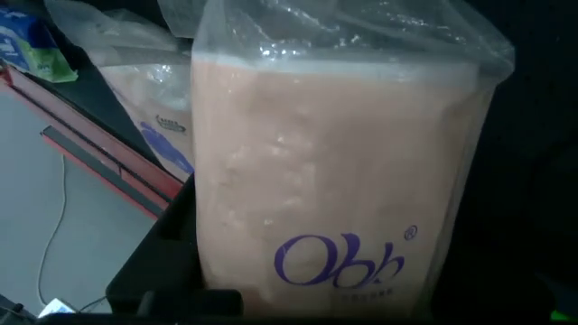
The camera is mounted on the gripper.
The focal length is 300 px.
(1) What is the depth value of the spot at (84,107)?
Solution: Relative to the camera, the spot at (84,107) sits at a depth of 50.8 centimeters.
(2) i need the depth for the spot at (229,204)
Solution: The range from the camera to the spot at (229,204) is 6.6 centimeters.
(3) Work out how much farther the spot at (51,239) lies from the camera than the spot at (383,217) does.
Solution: The depth of the spot at (51,239) exceeds that of the spot at (383,217) by 125.8 centimeters.
